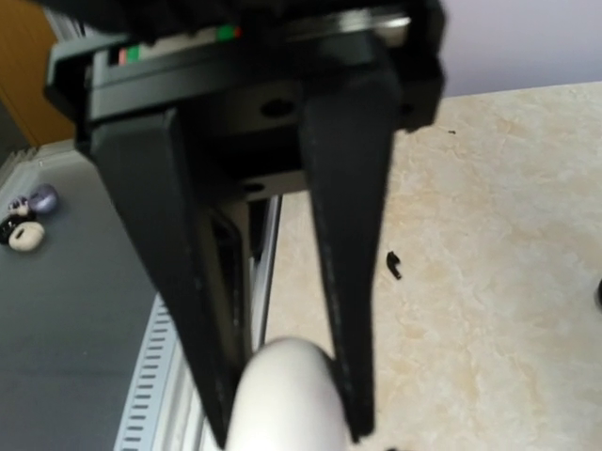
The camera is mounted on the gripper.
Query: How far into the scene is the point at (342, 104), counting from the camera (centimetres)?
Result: 9.7 cm
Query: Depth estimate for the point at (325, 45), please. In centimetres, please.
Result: 10.1 cm
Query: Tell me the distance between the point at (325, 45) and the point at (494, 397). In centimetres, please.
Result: 35.1 cm
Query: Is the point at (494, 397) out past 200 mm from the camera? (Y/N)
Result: Y
